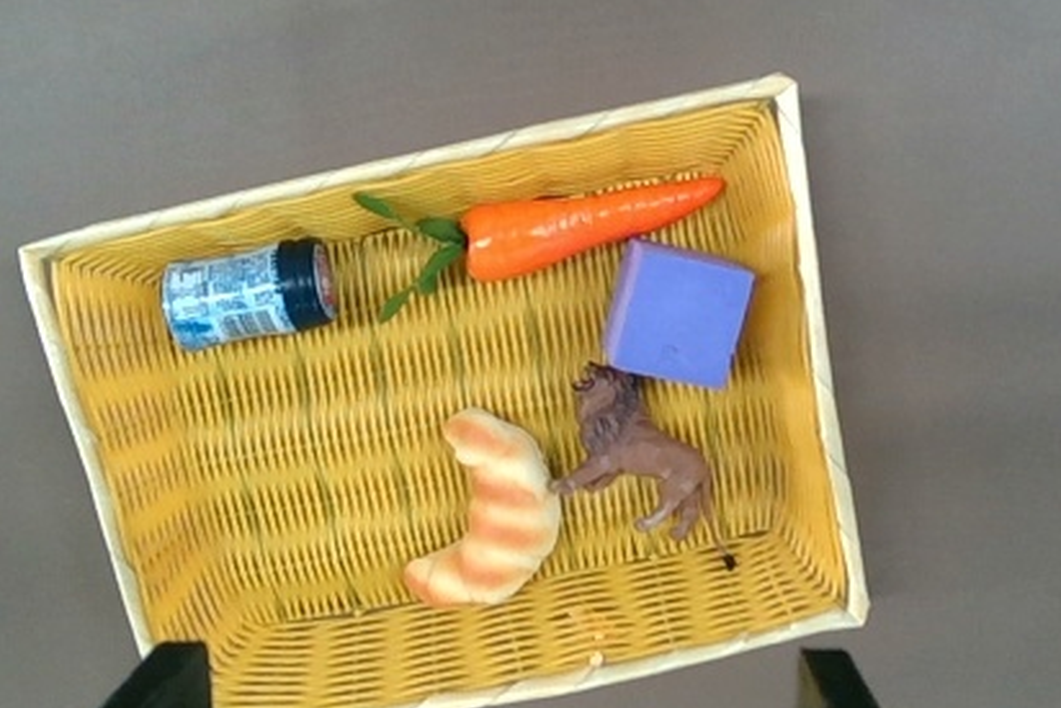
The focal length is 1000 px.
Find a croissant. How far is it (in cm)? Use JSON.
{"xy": [513, 521], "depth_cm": 55.0}
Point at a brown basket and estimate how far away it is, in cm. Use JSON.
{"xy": [269, 472], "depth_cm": 57.3}
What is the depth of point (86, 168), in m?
0.547
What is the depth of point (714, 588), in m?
0.564
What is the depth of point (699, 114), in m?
0.492
